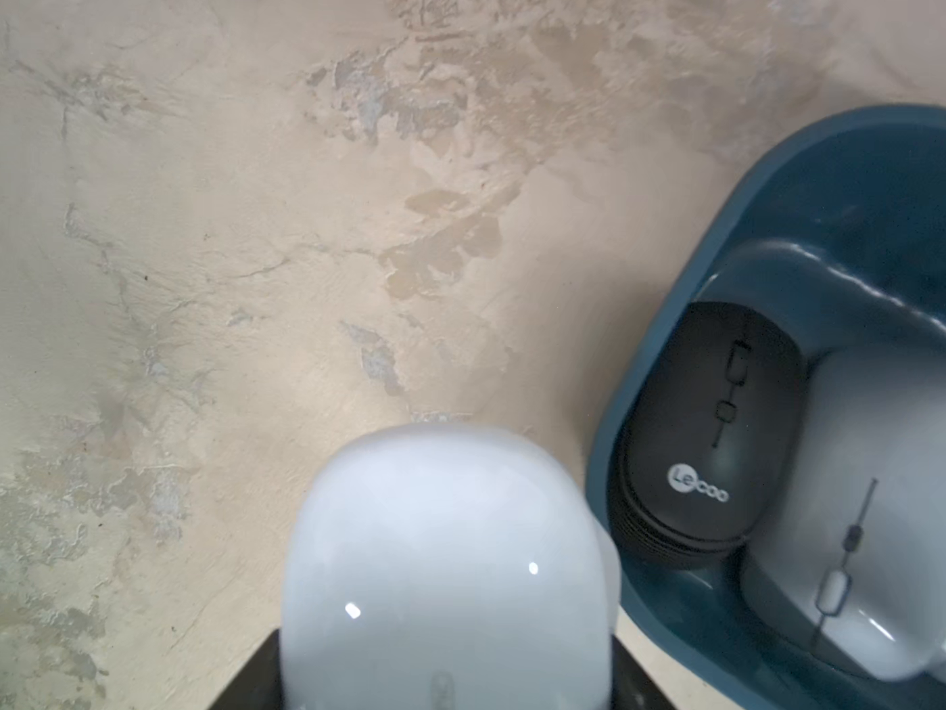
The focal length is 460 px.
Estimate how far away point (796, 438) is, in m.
0.172
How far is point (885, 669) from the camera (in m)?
0.151
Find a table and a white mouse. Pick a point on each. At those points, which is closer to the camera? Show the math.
Table: pixel (120, 281), depth ≈ 23.7 cm
White mouse: pixel (443, 584), depth ≈ 7.4 cm
Compare the depths: 7.4 < 23.7
Closer: white mouse
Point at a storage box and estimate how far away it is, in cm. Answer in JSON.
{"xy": [857, 161], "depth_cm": 14.7}
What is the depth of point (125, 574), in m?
0.227
